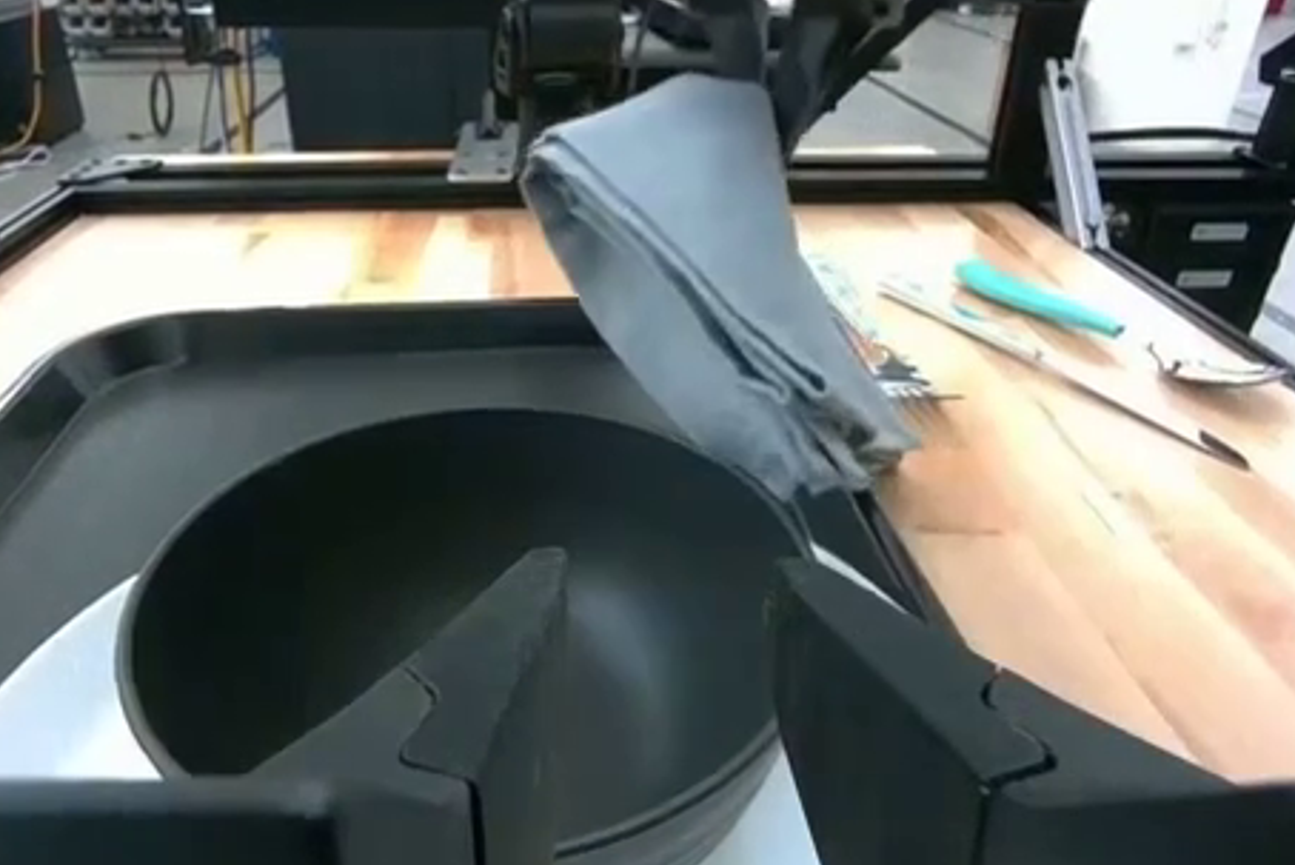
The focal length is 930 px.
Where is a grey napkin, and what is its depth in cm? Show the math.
Position in the image: (651, 178)
Edge pixels: (614, 347), (805, 265)
Apparent span = sqrt((805 - 614)^2 + (347 - 265)^2) = 208 px
Physical span: about 6.6 cm
Depth = focal length * physical span / apparent span = 930 * 6.6 / 208 = 29.5 cm
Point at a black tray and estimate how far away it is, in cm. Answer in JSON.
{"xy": [183, 395], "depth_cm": 45.9}
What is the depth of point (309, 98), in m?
1.425
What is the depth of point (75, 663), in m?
0.256
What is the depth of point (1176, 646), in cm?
30.2
